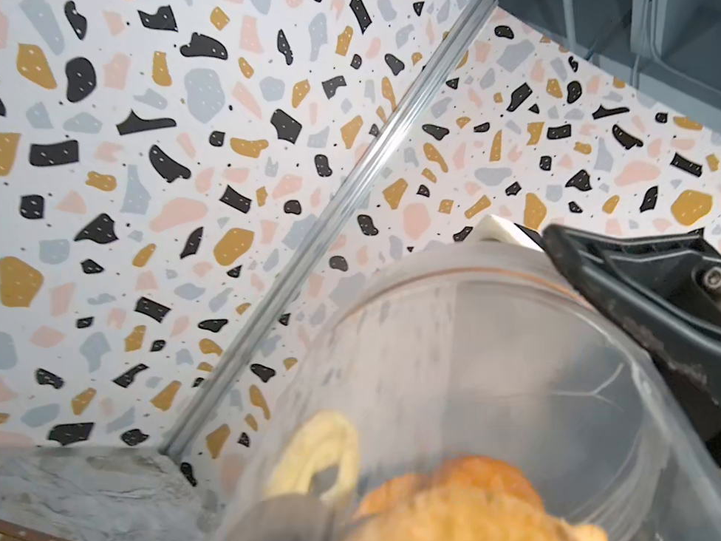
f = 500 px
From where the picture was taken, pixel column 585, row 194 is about 0.74 meters away.
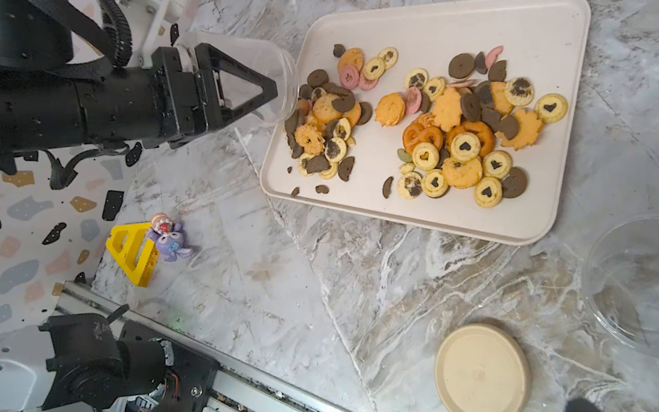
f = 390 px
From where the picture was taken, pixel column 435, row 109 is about 0.42 meters away.
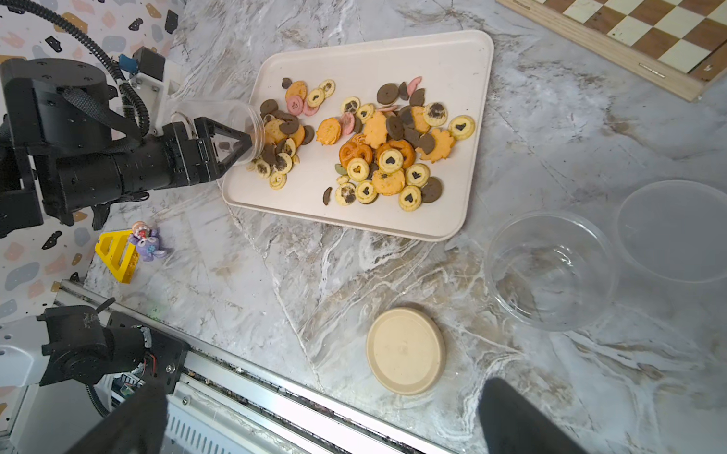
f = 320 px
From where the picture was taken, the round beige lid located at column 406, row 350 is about 0.35 meters away.
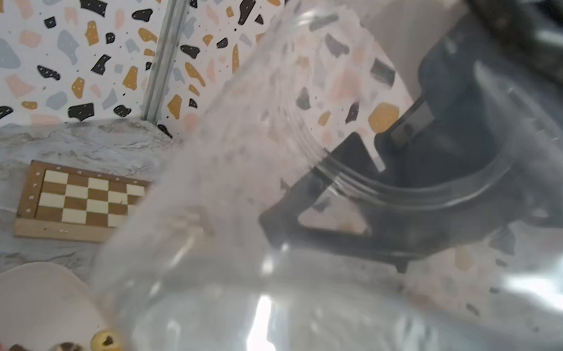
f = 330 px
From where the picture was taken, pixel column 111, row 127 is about 0.72 meters away.
